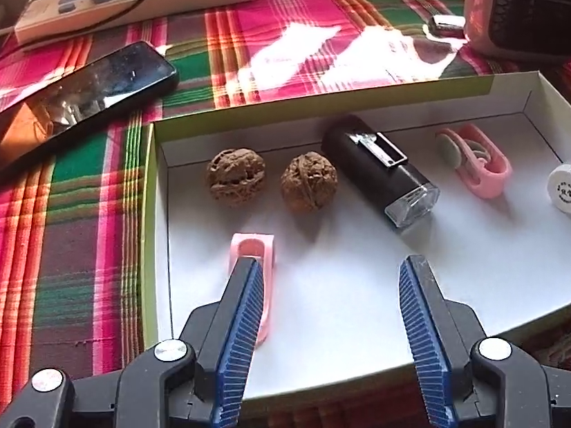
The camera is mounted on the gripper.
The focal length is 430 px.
- the black lighter overall length: 2.8 inches
- the white box located at (x=191, y=243) to the pink clip located at (x=475, y=160) dist: 6.0 inches
- the black lighter width (real): 1.1 inches
- the black lighter depth estimate: 8.1 inches
- viewer distance to the small white cap: 8.1 inches
